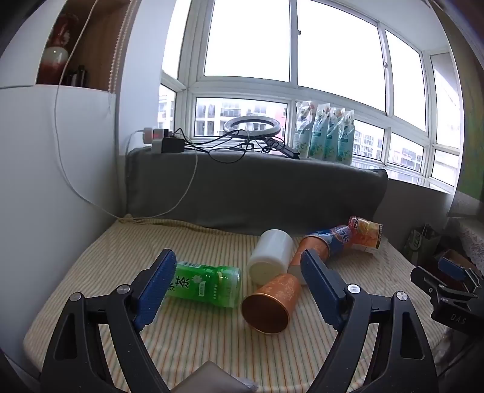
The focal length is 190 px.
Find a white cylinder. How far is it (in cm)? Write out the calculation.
Position in the image: (272, 255)
Edges: (251, 252), (289, 263)
Apparent span = √((289 − 251)² + (263 − 252)²) = 40 px
Real span ≈ 6.8 cm
Distance from the camera = focal length × real span / apparent span = 190 × 6.8 / 40 = 32.3 cm
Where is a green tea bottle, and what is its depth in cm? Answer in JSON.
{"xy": [209, 286], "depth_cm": 24.3}
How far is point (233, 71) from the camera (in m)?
1.058
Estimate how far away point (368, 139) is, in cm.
119.9
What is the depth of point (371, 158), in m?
1.248
